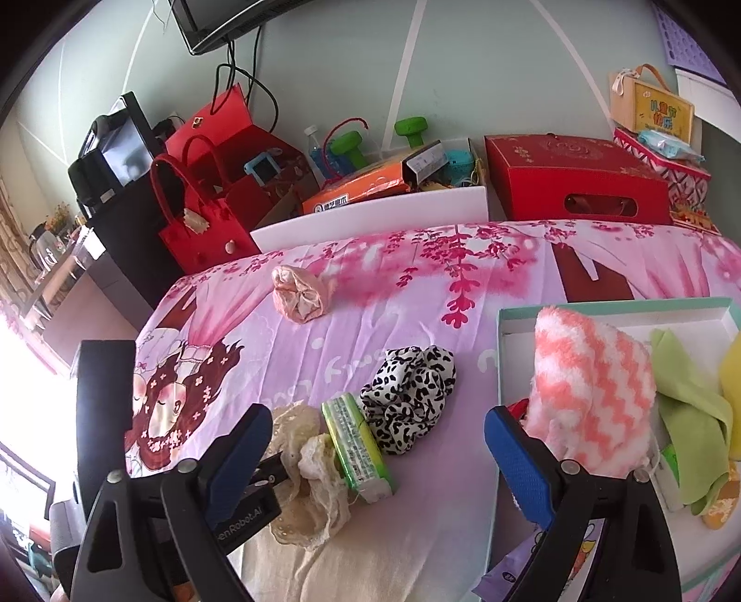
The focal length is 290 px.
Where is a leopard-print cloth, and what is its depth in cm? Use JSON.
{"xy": [402, 404], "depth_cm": 18.0}
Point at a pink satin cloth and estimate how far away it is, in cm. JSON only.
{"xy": [299, 295], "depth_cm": 29.8}
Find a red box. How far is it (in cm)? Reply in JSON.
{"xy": [544, 176], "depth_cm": 33.0}
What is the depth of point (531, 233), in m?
0.297
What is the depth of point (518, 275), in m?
0.262
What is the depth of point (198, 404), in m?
0.272
